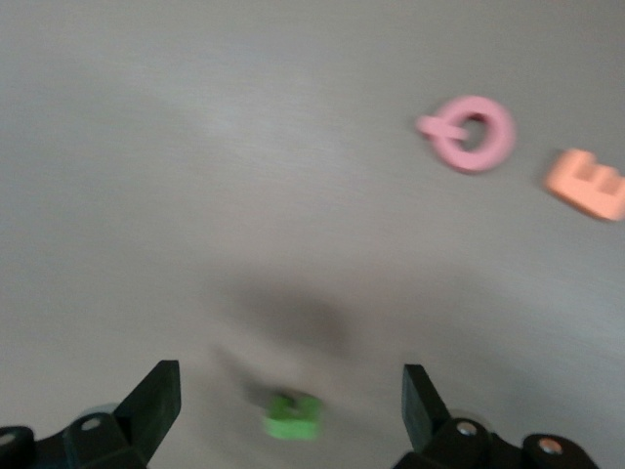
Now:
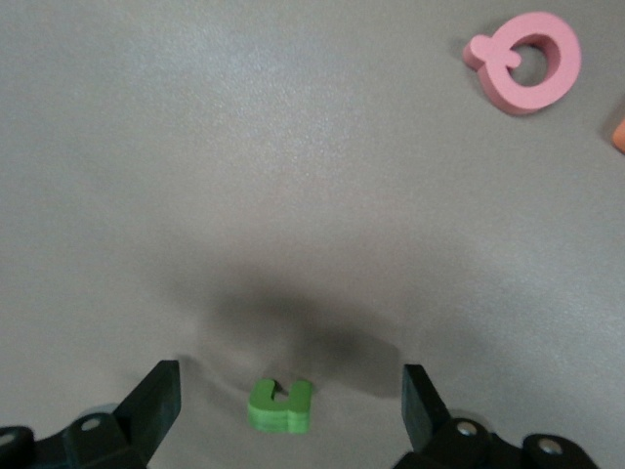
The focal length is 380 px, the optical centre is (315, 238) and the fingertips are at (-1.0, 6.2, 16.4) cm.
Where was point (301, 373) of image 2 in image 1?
[311, 384]
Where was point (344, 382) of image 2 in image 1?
[351, 391]
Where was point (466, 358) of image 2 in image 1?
[464, 364]
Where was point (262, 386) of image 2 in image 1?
[275, 398]
